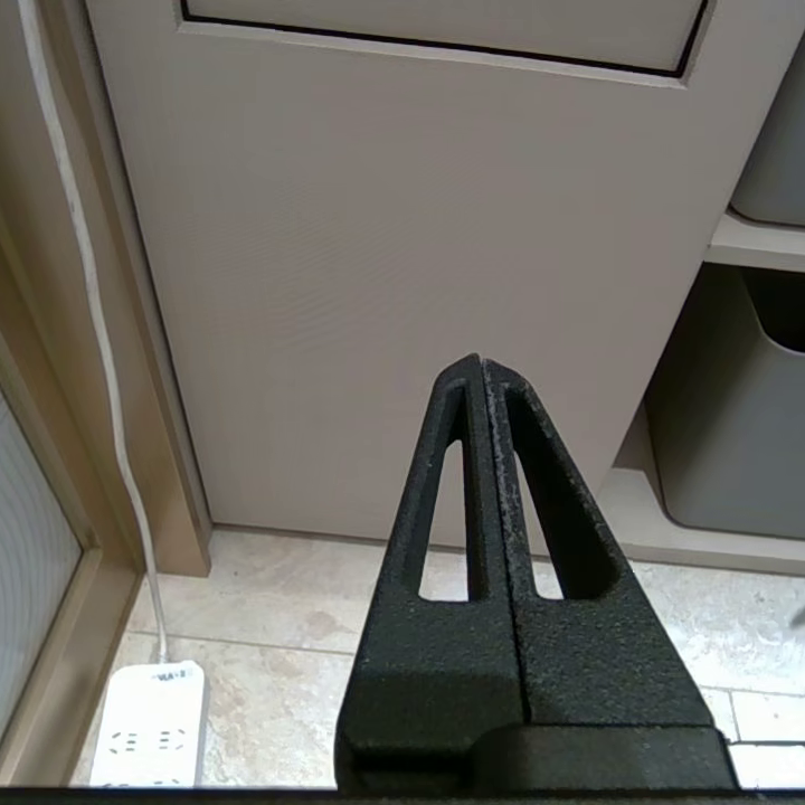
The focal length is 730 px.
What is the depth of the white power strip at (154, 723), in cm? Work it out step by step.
Real size ≈ 9.6 cm
Endpoints: (100, 723), (202, 724)
Apparent size = √((202 - 100)² + (724 - 723)²) = 102 px
Distance = focal length × real size / apparent size = 730 × 9.6 / 102 = 68.7 cm
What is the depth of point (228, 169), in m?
0.505
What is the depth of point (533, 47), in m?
0.433
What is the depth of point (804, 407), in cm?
67.0
